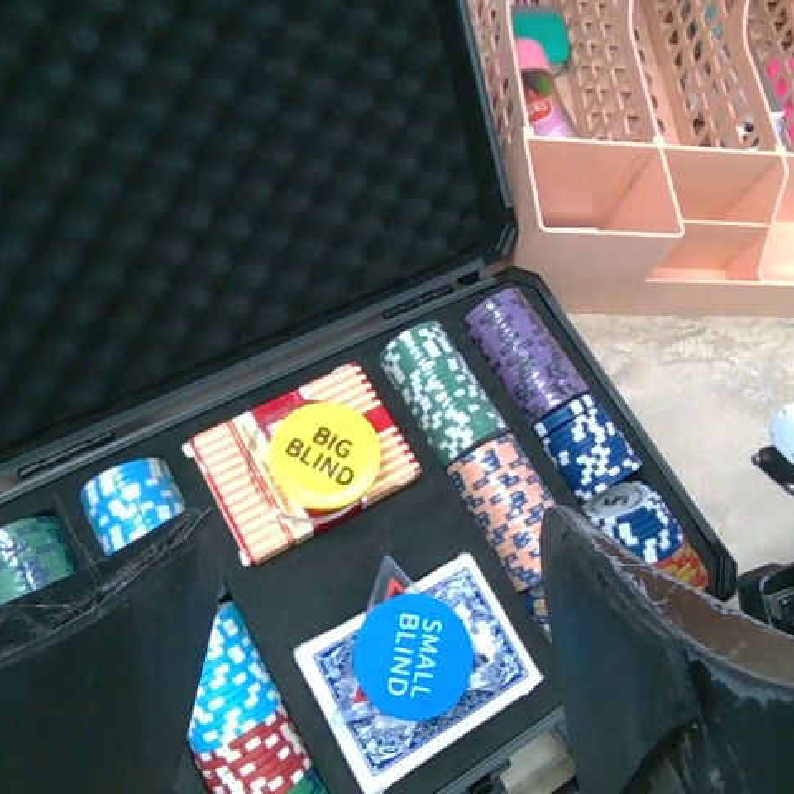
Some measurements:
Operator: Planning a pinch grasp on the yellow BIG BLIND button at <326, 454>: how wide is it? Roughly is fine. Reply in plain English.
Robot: 2 in or so.
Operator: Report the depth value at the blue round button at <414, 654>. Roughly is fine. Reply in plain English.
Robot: Close to 12 in.
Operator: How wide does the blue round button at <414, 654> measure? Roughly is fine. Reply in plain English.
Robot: Best guess: 2 in.
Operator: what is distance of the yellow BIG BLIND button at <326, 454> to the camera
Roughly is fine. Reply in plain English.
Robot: I'd say 13 in.
